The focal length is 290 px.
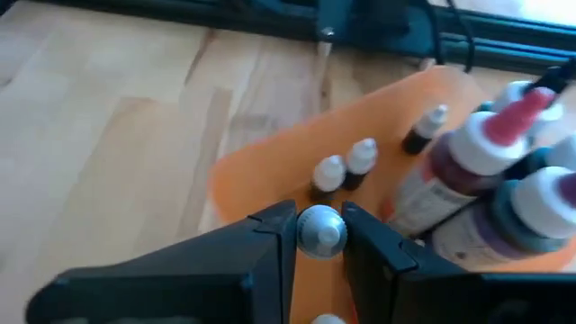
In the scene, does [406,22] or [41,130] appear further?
[406,22]

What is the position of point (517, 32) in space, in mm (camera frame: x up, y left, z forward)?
(138, -239, 309)

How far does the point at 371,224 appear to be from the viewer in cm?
8.3

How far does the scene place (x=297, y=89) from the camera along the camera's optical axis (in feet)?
0.84

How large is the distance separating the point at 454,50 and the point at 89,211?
0.34 meters

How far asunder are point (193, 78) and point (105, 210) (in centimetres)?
12.6

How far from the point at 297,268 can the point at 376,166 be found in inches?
3.79

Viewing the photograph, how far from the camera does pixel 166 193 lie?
19.3cm

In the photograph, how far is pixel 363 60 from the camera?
28.7 cm

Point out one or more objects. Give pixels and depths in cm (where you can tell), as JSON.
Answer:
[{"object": "orange tray", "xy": [261, 162]}, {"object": "small white-capped bottle", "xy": [321, 225], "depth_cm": 8.9}]

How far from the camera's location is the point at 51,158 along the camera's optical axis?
7.71 inches

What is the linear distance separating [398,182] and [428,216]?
0.176ft

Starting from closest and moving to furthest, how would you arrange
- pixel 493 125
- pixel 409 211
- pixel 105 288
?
pixel 105 288
pixel 493 125
pixel 409 211

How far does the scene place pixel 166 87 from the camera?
0.24m

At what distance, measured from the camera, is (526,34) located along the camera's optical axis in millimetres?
310

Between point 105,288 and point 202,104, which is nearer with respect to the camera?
point 105,288

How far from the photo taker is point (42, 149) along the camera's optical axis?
7.81 inches

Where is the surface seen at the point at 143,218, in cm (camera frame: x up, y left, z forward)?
(-3.5, 9.5, 18.2)
